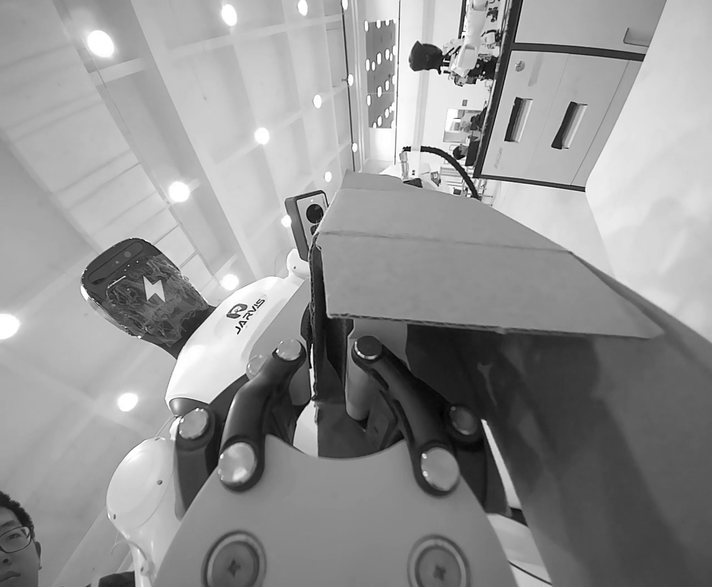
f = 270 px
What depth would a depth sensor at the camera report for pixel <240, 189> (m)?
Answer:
~4.22 m.
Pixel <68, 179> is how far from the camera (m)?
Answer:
~2.36 m.
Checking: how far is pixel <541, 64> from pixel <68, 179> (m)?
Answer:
~3.58 m.
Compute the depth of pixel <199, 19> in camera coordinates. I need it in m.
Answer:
~2.99 m.
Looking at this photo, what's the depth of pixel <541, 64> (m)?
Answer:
~0.57 m.
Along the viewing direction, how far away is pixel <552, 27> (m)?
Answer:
~0.52 m.
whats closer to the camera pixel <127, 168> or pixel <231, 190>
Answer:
Pixel <127, 168>.
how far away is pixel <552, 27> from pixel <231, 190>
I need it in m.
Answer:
~4.29 m.
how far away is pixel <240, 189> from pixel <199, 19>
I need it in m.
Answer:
~2.12 m.
